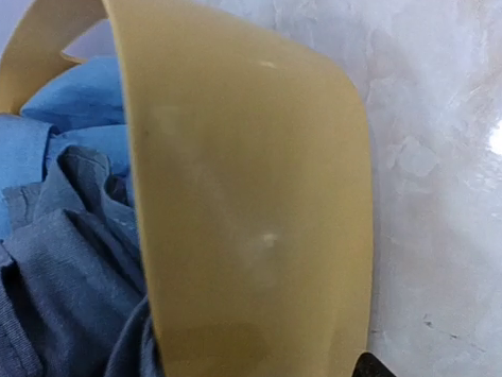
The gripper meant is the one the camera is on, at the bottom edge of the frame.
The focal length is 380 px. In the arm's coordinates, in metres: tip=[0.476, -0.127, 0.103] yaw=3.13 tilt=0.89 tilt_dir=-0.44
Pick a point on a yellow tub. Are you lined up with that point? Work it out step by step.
Yellow tub: at (243, 210)
Spot straight below the gripper: (237, 375)
Error right in the picture ≈ 0.001 m
Error up in the picture ≈ 0.046 m
Picture right, in the arm's axes = (cos(yaw), sin(yaw)) = (cos(3.13), sin(3.13)) = (-1.000, 0.012)
Picture up, in the arm's axes = (-sin(yaw), cos(yaw)) = (-0.012, -1.000)
Move = error right × picture right + error up × picture up = 0.001 × (-1.000, 0.012) + 0.046 × (-0.012, -1.000) = (-0.002, -0.046) m
Goal = tip + move = (0.476, -0.127) + (-0.002, -0.046) = (0.474, -0.173) m
Length of the move = √((-0.002)² + (-0.046)²) = 0.046 m
Lined up (within 0.02 m)? 0.046 ≥ 0.02, so no
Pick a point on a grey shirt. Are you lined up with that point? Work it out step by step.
Grey shirt: at (11, 328)
Spot straight below the gripper: (237, 375)
Error right in the picture ≈ -0.044 m
Error up in the picture ≈ 0.011 m
Picture right, in the arm's axes = (cos(yaw), sin(yaw)) = (cos(3.13), sin(3.13)) = (-1.000, 0.012)
Picture up, in the arm's axes = (-sin(yaw), cos(yaw)) = (-0.012, -1.000)
Move = error right × picture right + error up × picture up = -0.044 × (-1.000, 0.012) + 0.011 × (-0.012, -1.000) = (0.044, -0.012) m
Goal = tip + move = (0.476, -0.127) + (0.044, -0.012) = (0.520, -0.139) m
Length of the move = √(0.044² + (-0.012)²) = 0.046 m
Lined up (within 0.02 m)? 0.046 ≥ 0.02, so no
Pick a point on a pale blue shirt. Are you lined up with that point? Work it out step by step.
Pale blue shirt: at (68, 109)
Spot straight below the gripper: (237, 375)
Error right in the picture ≈ -0.138 m
Error up in the picture ≈ 0.084 m
Picture right, in the arm's axes = (cos(yaw), sin(yaw)) = (cos(3.13), sin(3.13)) = (-1.000, 0.012)
Picture up, in the arm's axes = (-sin(yaw), cos(yaw)) = (-0.012, -1.000)
Move = error right × picture right + error up × picture up = -0.138 × (-1.000, 0.012) + 0.084 × (-0.012, -1.000) = (0.137, -0.086) m
Goal = tip + move = (0.476, -0.127) + (0.137, -0.086) = (0.613, -0.213) m
Length of the move = √(0.137² + (-0.086)²) = 0.162 m
Lined up (within 0.02 m)? 0.162 ≥ 0.02, so no
